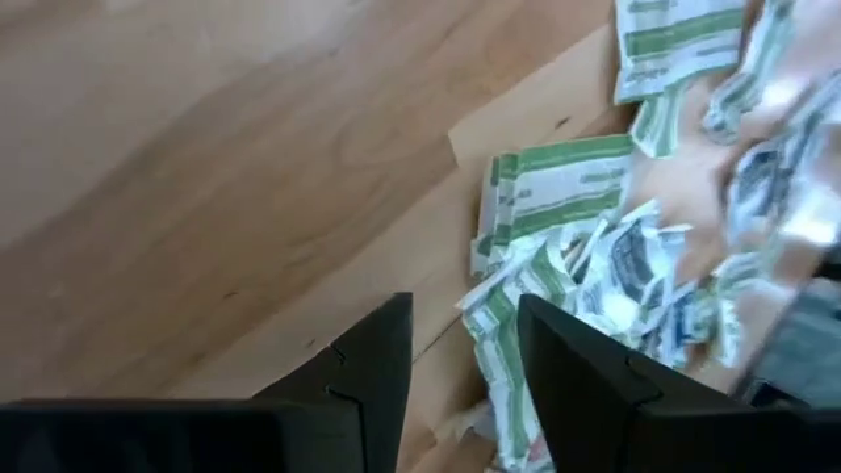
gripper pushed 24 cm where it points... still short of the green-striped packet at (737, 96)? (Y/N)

N

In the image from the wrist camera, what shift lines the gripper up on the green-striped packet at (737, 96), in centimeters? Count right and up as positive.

+12.7, +5.2

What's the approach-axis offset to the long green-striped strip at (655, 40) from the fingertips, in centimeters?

5.2

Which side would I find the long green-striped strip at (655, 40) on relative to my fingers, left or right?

right

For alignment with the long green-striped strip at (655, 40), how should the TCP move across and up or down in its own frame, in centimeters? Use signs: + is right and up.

+6.4, +6.9

